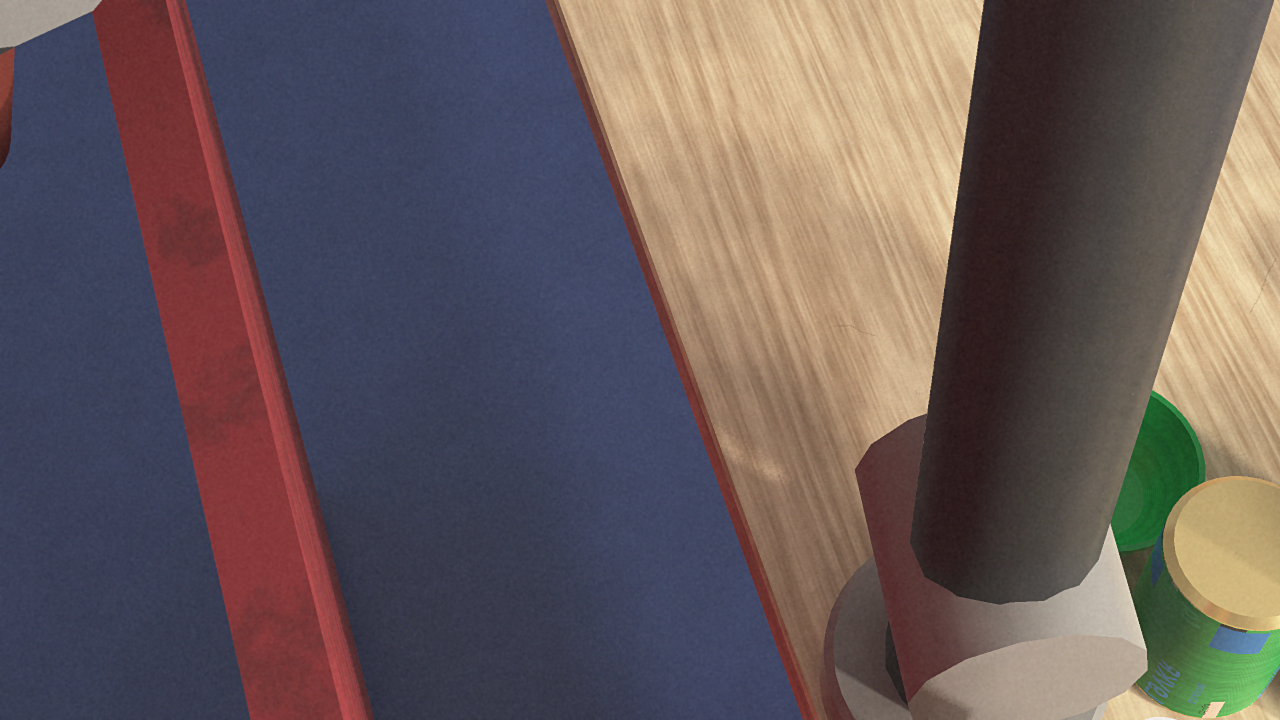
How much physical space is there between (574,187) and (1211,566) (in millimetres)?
1187

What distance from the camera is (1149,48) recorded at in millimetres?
569

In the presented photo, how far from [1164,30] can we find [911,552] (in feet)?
1.243

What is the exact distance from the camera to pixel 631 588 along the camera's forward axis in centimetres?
186.2

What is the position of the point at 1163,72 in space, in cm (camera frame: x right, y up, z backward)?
(13.7, 7.5, -57.8)

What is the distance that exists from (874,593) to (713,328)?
18.3 cm

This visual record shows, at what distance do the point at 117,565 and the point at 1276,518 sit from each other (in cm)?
116.2

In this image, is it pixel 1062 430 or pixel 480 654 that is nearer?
pixel 1062 430

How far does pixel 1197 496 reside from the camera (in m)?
0.970

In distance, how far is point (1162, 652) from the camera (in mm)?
997

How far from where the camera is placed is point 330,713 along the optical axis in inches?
19.70

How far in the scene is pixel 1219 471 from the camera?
1101 millimetres

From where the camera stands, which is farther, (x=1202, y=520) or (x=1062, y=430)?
(x=1202, y=520)

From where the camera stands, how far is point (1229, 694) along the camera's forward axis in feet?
3.296

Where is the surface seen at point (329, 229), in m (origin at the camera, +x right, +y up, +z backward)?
(-0.287, 0.121, -2.046)

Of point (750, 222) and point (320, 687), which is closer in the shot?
point (320, 687)

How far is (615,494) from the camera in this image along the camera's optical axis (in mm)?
1907

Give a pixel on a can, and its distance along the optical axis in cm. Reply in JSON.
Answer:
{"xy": [1213, 599], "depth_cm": 94.5}
